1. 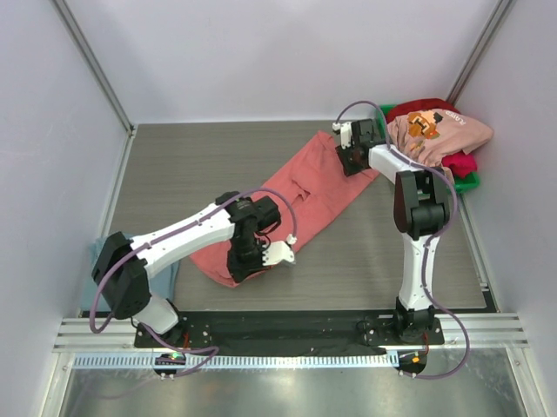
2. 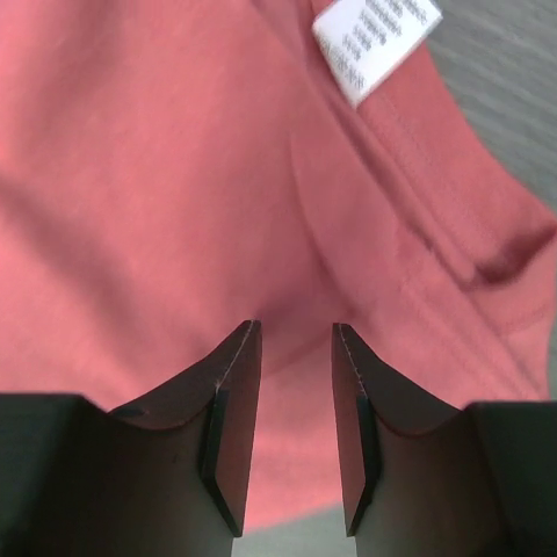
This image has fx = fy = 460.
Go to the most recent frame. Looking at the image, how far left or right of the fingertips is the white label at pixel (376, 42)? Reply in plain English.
2.5 cm right to line up with the white label at pixel (376, 42).
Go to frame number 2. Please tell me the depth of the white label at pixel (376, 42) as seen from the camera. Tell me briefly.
About 13.4 cm.
